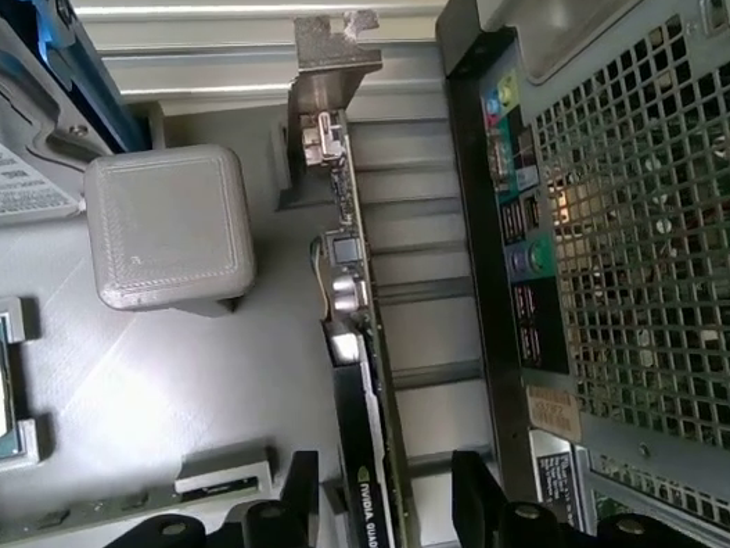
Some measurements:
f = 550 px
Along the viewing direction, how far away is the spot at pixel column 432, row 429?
~0.250 m
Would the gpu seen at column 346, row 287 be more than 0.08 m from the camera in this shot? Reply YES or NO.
YES
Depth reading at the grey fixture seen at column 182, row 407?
~0.226 m
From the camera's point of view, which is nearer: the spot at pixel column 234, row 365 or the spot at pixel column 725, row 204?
the spot at pixel column 725, row 204
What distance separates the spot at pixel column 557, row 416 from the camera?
~0.214 m
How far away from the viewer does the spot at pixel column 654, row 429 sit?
~0.163 m
